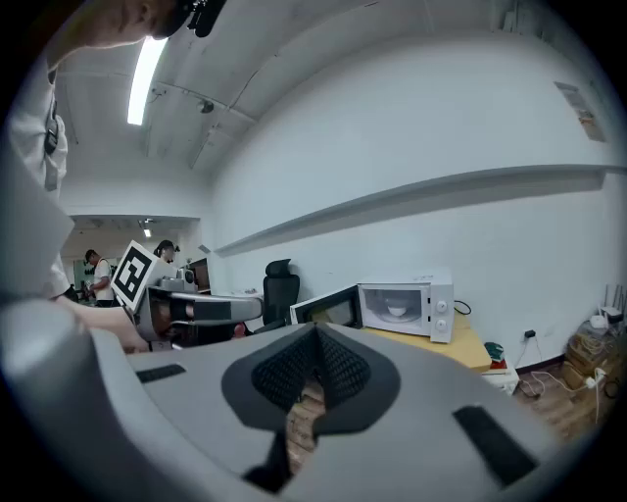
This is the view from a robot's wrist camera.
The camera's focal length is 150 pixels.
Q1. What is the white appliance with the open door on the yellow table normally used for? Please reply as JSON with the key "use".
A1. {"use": "heating or cooking food"}

Q2. the depth at the bowl at (397, 313)? (Unit: cm) Format: JSON
A2. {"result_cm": 67}

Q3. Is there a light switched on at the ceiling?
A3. Yes, a long bright light is on at the ceiling.

Q4. What's nearer the camera in this picture, pixel (425, 307) or pixel (206, 164)? Format: JSON
A4. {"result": "pixel (425, 307)"}

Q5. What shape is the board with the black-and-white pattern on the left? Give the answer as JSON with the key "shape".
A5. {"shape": "square"}

